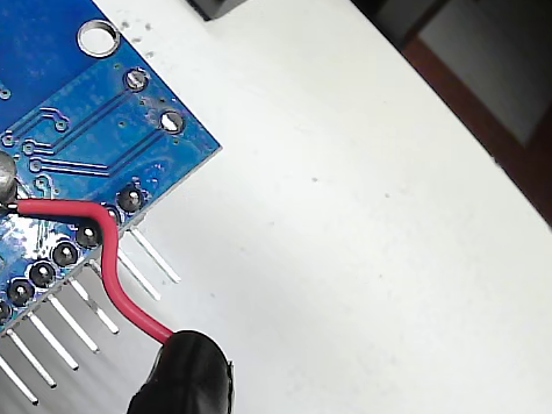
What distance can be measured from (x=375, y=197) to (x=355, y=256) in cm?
1.9

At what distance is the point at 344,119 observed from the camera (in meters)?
0.23

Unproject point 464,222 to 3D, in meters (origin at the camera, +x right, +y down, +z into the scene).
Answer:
(0.056, 0.005, 0.234)

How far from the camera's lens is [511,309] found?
0.23 metres

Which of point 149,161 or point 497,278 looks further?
point 497,278

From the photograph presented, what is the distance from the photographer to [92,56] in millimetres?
135

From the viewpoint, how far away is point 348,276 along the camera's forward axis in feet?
0.72

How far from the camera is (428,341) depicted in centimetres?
22.0

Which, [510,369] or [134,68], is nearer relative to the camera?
[134,68]

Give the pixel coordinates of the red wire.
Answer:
(110, 251)

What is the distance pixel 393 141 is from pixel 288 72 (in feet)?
0.12

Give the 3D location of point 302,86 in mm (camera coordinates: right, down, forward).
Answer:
(8, -35, 232)

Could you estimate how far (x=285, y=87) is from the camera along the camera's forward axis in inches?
9.06

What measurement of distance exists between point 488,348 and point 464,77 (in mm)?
337

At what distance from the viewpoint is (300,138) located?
0.743 feet

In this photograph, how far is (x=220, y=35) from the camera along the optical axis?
0.23m

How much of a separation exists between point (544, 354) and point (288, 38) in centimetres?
12.4
